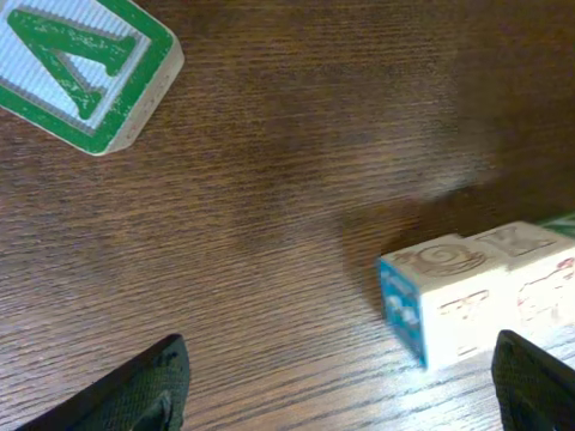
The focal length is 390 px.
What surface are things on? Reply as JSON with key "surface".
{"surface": "dark wood"}

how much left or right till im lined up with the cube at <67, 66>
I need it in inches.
2.1 to the left

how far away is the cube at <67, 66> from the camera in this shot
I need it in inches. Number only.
2.9

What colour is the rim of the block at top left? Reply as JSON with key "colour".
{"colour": "green"}

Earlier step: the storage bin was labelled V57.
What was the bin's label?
It was V57

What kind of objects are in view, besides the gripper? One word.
Blocks

